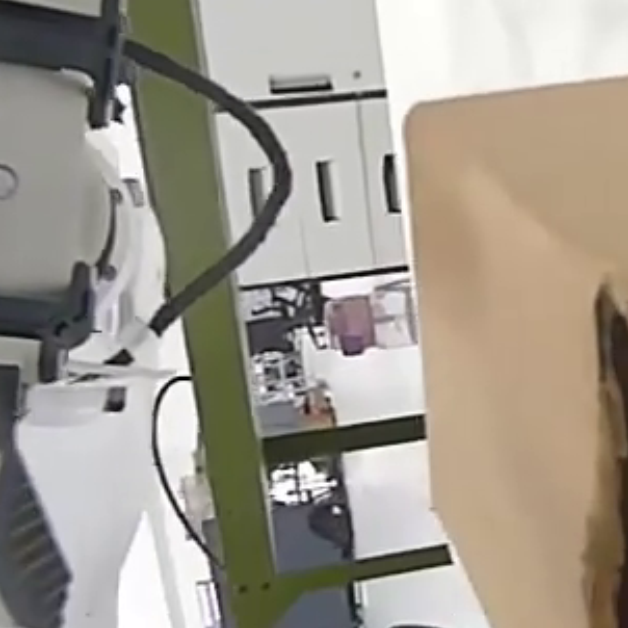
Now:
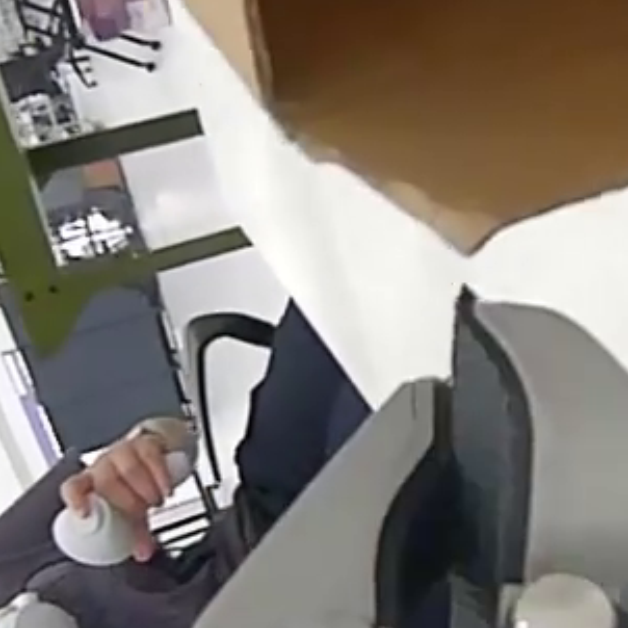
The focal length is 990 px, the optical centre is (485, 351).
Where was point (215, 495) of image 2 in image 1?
out of view
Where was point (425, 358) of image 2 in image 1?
out of view
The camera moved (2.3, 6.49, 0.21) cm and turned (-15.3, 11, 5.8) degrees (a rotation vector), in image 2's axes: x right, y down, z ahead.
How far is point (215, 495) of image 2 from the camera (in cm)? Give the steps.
Match in image 1: out of view, so can't triangulate
Depth by eye ≈ 97.7 cm
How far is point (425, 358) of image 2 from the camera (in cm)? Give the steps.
Match in image 1: out of view, so can't triangulate
Depth by eye ≈ 40.7 cm
